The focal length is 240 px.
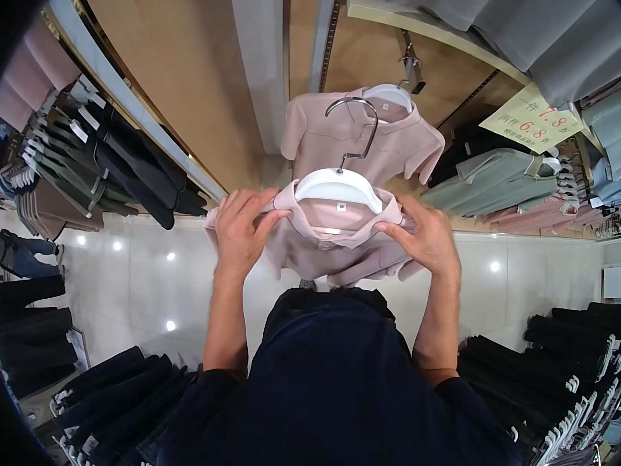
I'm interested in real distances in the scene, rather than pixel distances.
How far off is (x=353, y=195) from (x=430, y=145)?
46.4 cm

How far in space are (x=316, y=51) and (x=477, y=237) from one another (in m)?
1.866

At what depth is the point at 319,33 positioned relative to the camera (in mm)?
527

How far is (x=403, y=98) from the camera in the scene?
438mm

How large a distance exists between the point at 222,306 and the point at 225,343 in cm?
7.2

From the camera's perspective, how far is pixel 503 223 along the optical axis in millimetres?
1378

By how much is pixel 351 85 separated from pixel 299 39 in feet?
0.897

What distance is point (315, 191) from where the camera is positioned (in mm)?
295

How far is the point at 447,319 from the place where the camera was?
0.326 metres

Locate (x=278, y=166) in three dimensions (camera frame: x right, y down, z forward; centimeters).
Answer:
(-23.1, -46.8, 164.3)

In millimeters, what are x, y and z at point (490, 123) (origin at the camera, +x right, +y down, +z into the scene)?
(426, -264, 403)

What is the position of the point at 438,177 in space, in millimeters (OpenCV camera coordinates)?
(708, -310, 1159)

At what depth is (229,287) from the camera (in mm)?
347

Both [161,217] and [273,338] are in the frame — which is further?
[161,217]

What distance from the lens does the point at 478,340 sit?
142.6cm

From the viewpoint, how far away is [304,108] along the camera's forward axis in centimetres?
55.3

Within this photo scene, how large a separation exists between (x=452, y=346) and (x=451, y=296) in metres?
0.111

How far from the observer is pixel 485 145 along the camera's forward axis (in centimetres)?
83.1

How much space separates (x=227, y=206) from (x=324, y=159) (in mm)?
542
